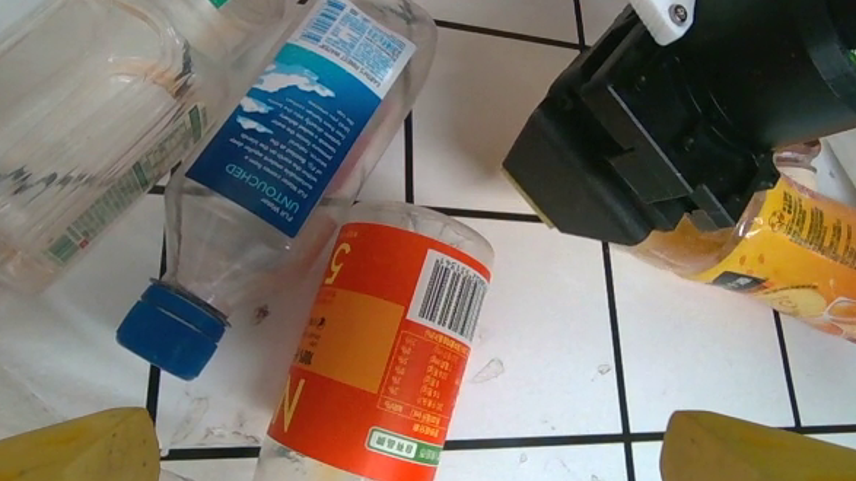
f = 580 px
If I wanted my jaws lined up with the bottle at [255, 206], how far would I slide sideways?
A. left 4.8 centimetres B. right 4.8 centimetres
A
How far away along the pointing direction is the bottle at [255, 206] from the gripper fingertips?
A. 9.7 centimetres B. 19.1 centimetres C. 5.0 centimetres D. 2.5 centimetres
A
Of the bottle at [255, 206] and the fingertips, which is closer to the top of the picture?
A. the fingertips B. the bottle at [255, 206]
B
